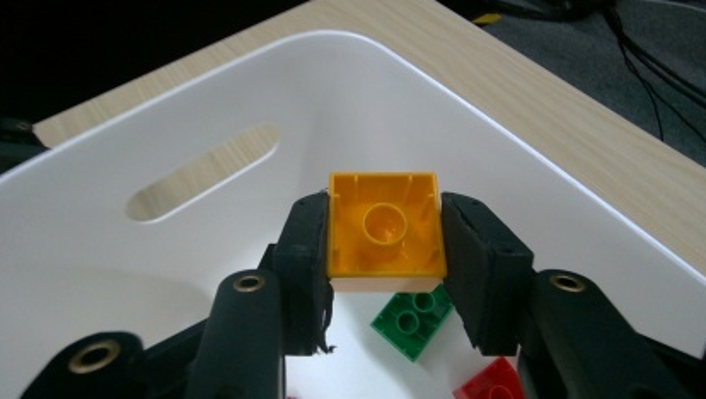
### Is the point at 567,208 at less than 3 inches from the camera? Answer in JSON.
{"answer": false}

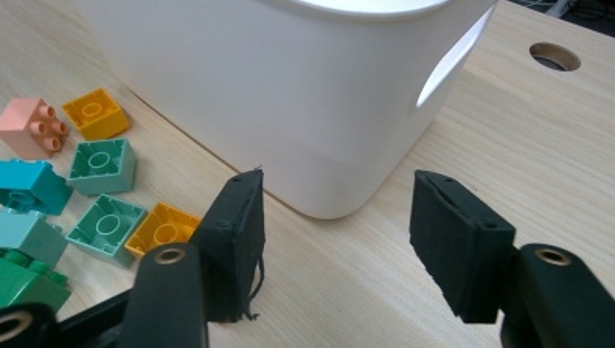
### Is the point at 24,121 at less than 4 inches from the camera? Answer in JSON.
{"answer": false}

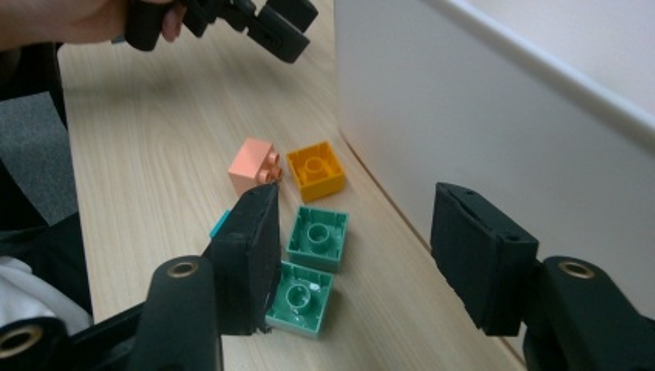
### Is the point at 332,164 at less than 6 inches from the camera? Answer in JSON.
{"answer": false}

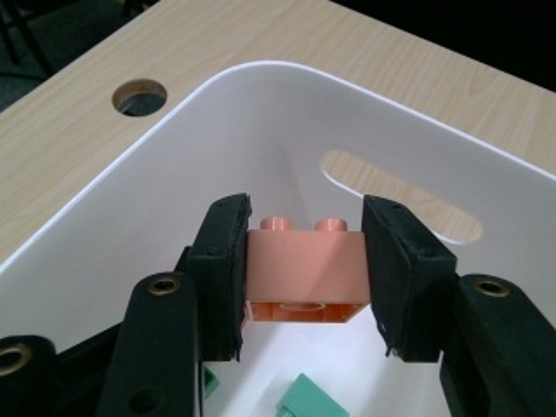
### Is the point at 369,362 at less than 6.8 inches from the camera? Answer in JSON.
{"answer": false}

